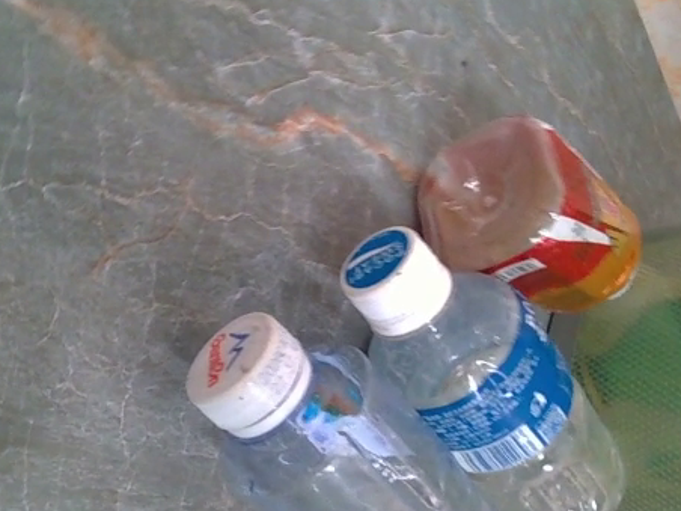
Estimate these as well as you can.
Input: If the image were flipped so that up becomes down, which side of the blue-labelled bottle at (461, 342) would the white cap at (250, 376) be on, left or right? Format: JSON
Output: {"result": "left"}
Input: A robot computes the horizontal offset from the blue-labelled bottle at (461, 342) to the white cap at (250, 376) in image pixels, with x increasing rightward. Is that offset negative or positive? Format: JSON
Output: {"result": "negative"}
